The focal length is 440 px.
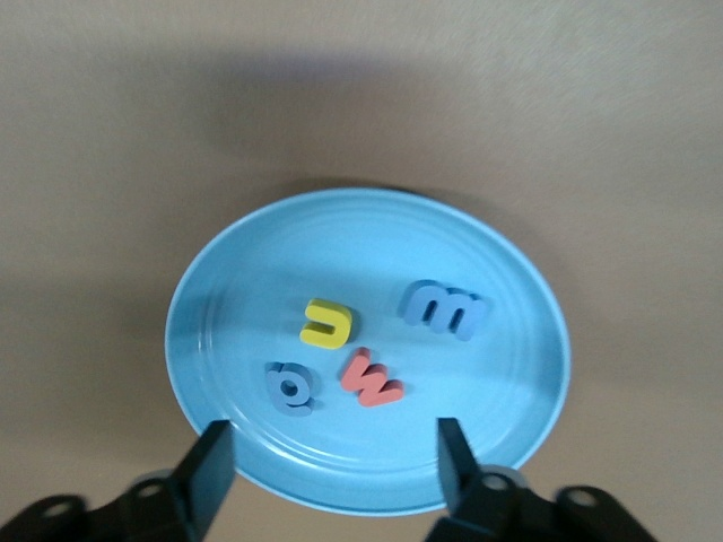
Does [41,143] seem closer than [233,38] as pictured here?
No

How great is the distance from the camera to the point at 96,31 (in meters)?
0.181

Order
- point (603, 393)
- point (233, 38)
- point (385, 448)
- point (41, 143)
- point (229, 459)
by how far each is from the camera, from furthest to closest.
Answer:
point (385, 448) → point (603, 393) → point (41, 143) → point (233, 38) → point (229, 459)

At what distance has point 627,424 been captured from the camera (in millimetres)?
244

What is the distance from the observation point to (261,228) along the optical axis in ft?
0.648

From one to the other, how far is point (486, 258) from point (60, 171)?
20.6 centimetres

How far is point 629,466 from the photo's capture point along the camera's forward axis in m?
0.258

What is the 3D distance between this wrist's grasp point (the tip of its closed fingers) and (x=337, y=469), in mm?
118

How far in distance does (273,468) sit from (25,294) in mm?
172

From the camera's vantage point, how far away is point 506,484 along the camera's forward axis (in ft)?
0.354

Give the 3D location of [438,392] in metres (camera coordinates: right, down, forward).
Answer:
(0.041, 0.066, 0.239)

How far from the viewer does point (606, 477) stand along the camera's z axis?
0.263 metres

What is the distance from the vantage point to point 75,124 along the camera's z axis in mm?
199

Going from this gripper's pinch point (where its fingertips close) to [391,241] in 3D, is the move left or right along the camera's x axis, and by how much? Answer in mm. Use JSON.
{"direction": "right", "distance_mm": 23}

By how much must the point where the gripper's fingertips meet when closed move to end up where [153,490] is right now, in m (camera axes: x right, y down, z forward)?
(-0.042, -0.006, -0.056)

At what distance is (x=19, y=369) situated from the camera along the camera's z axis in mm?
267

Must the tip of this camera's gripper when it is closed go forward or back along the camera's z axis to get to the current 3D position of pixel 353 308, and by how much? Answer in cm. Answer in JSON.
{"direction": "forward", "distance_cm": 5.8}

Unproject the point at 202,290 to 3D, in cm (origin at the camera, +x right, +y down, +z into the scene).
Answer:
(-7.8, 0.9, 21.1)

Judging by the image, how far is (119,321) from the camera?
0.245 meters

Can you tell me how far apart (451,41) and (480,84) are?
0.020 m

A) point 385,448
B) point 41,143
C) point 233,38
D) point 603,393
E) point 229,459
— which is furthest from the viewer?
point 385,448

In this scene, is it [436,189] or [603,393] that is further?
[603,393]

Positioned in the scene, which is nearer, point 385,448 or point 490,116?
point 490,116

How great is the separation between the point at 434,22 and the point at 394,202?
72 mm

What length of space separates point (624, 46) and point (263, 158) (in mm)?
153

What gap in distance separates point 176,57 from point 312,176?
0.245ft

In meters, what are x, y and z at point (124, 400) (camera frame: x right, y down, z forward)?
(-0.149, 0.080, 0.270)
